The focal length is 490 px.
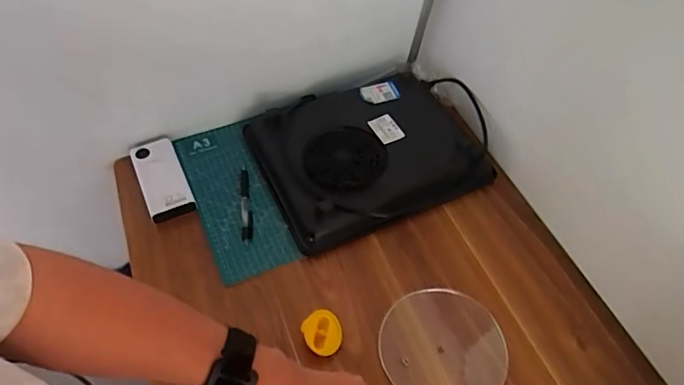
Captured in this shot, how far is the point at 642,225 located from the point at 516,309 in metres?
0.231

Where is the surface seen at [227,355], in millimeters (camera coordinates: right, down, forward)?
(-86, 122, 368)

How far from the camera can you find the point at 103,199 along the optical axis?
2.744ft

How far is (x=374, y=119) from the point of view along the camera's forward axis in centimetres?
81.3

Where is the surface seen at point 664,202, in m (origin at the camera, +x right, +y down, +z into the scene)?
(0.458, 0.014, 0.696)

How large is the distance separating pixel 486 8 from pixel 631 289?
19.11 inches

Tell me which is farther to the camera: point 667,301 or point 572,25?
point 572,25

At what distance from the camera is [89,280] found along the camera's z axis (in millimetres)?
344

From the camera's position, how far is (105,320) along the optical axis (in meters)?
0.342

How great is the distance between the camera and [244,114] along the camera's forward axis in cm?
88.0

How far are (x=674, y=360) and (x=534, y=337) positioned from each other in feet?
0.649

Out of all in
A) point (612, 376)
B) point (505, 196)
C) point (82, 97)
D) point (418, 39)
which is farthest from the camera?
point (418, 39)

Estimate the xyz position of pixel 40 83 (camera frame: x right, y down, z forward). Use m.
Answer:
(-0.403, -0.145, 0.655)

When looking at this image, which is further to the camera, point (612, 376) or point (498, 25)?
point (498, 25)

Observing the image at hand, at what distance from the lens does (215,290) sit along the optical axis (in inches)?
27.96

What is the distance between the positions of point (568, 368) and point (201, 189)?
0.597 meters

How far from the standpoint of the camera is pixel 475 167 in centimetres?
76.1

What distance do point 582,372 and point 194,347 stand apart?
1.676 ft

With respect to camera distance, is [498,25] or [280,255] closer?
[280,255]

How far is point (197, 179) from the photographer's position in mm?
812

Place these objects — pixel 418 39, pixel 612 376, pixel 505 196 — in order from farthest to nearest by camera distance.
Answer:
pixel 418 39, pixel 505 196, pixel 612 376

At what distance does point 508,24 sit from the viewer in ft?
2.662

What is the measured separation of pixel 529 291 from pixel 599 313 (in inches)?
4.32
